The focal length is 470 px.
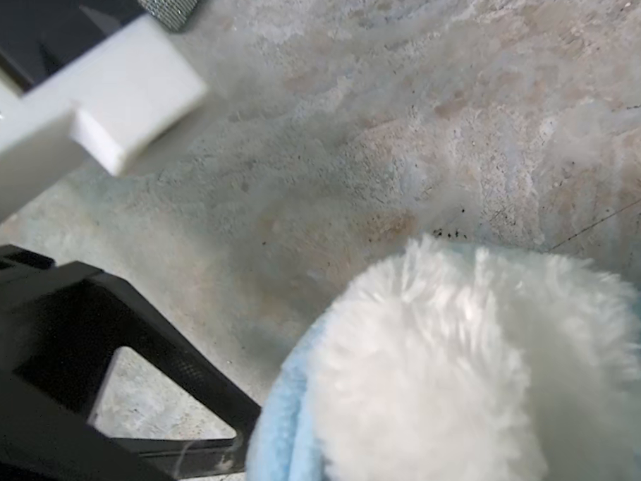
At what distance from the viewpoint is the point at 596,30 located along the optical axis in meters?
0.20

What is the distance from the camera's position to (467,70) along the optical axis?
230 millimetres

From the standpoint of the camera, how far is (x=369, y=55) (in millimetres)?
268

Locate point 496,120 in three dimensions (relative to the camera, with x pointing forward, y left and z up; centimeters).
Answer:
(21.3, -8.3, 5.4)

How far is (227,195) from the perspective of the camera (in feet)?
0.96

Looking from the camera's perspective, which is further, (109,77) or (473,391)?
(109,77)

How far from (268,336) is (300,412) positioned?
143 millimetres

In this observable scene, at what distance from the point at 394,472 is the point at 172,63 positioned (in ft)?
0.33

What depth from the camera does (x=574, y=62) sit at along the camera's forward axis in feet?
0.65

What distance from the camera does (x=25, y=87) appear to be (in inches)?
4.94

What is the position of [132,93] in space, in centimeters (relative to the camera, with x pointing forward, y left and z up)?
(12.6, 4.0, 3.1)

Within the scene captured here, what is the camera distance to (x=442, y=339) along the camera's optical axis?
8.4 cm

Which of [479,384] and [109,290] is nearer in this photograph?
[479,384]

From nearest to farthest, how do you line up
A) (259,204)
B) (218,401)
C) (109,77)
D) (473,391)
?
1. (473,391)
2. (109,77)
3. (218,401)
4. (259,204)

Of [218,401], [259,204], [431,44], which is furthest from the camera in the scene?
[259,204]

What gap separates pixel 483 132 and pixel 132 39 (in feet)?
0.48

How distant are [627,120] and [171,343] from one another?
7.61 inches

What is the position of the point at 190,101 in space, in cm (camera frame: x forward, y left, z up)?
(12.8, 2.9, 3.1)

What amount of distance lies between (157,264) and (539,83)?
0.23 meters

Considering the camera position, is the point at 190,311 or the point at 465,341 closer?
the point at 465,341

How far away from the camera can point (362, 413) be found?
0.292 feet

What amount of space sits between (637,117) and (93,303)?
8.35 inches

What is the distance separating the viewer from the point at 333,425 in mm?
93
